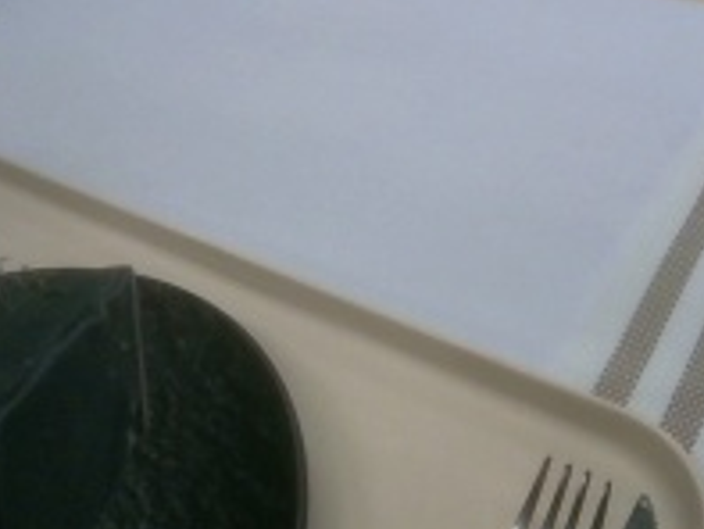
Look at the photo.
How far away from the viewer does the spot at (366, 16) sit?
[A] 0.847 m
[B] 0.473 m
[B]
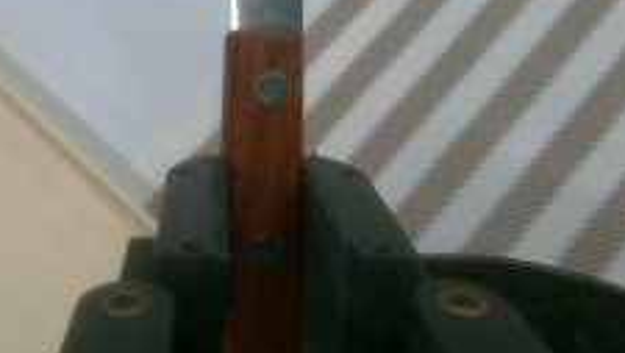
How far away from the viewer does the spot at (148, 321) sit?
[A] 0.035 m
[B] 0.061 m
[B]
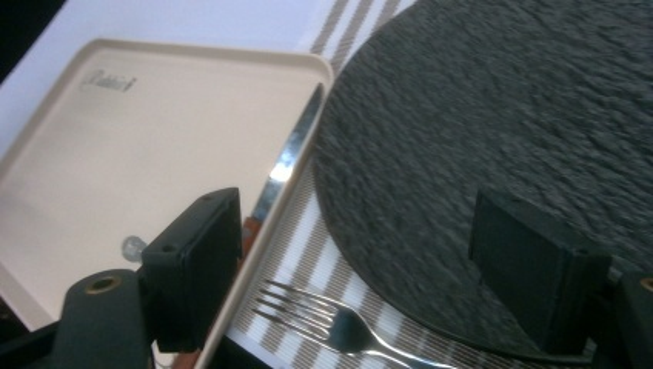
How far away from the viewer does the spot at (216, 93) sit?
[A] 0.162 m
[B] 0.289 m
[B]
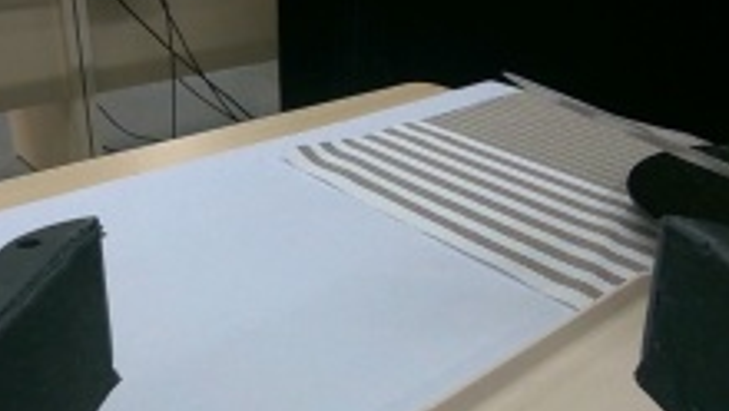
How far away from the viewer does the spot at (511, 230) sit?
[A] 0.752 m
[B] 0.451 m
[B]
